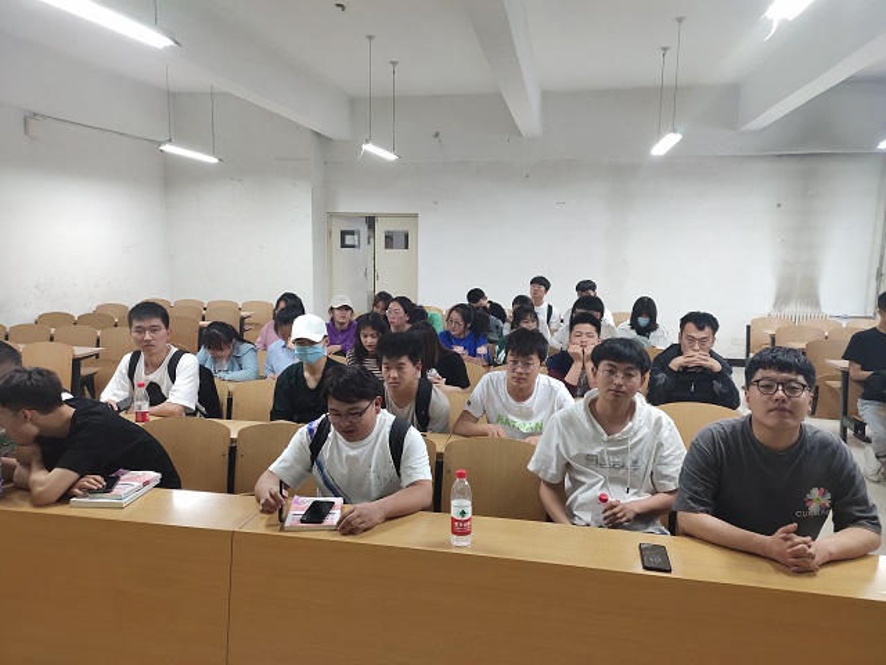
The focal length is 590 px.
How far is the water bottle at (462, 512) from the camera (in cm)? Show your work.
Opposite edges: (461, 468), (461, 547)
True span ~ 23.2 cm
Span in the image = 547 - 468 = 79 px
Depth = focal length * true span / span in the image = 590 * 23.2 / 79 = 173.3 cm
